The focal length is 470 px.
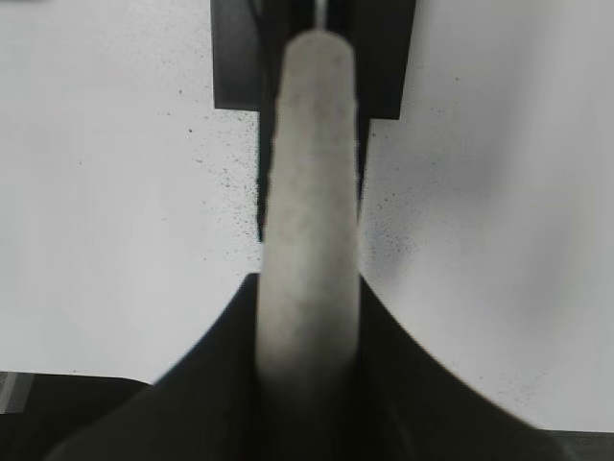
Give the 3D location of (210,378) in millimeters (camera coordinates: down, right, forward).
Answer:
(26, -16, 75)

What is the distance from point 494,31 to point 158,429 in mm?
189

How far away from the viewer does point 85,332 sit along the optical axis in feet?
0.858

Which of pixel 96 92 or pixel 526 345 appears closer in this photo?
pixel 96 92

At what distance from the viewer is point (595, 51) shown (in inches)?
7.61

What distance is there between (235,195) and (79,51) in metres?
0.088

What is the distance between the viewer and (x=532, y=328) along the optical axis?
0.851 ft

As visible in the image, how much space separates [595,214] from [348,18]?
0.150 meters

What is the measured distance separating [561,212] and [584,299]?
0.185 ft

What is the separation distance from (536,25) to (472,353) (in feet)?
0.569

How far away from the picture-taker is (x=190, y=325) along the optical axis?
0.851 ft

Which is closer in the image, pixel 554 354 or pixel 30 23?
pixel 30 23

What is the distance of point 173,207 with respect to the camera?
0.745 ft

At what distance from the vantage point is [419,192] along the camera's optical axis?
223 millimetres

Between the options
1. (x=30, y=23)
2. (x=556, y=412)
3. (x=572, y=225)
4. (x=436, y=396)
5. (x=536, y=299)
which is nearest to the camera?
(x=436, y=396)

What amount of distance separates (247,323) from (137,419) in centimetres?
3.5

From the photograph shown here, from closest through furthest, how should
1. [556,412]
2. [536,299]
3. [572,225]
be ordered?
[572,225] → [536,299] → [556,412]

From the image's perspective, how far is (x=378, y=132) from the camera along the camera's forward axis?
21.0 cm

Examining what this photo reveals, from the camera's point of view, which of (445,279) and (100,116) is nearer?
(100,116)

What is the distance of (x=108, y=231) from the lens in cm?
23.3

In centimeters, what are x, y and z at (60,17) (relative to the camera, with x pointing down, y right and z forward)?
(-7.7, -9.9, 18.9)

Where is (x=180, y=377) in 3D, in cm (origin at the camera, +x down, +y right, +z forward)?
(2.6, -2.0, 7.5)

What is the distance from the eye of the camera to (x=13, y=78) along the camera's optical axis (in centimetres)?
20.0
